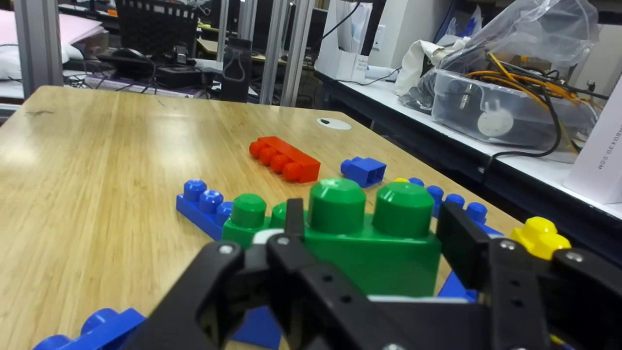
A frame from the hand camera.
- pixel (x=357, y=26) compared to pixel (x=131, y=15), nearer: pixel (x=357, y=26)
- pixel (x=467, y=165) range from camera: 84 cm
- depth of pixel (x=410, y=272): 16 cm
